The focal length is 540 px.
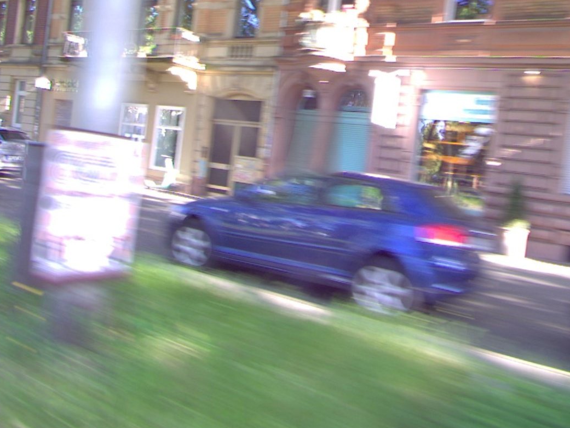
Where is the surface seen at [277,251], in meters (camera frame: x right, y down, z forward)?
(-0.07, 0.39, 5.99)

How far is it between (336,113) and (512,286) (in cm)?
837

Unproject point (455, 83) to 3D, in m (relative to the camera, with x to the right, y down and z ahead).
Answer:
(4.26, -3.13, 12.98)

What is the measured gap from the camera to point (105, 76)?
3569 mm

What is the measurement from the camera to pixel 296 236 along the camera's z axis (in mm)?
5836

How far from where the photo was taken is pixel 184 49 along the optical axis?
18.8 metres

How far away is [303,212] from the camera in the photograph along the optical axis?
5786 millimetres

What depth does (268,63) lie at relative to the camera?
16647mm

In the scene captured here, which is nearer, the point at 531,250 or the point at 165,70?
the point at 531,250

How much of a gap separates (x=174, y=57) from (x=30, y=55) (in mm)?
9147

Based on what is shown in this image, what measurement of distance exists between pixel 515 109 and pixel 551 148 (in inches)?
47.4

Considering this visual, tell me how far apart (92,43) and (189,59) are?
15263 mm

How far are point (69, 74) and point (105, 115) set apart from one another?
21403mm

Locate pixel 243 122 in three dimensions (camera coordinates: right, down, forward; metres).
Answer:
(-1.32, -2.86, 17.67)

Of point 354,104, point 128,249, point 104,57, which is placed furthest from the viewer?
point 354,104

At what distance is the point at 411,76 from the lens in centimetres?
1371

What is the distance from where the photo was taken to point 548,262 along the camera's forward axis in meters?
11.4

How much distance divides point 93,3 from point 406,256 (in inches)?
129

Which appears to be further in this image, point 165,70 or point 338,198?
point 165,70

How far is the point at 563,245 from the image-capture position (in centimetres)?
1147

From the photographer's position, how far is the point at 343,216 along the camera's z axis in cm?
553

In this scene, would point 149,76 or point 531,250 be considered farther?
point 149,76

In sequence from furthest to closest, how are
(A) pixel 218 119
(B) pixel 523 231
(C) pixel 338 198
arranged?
(A) pixel 218 119 → (B) pixel 523 231 → (C) pixel 338 198
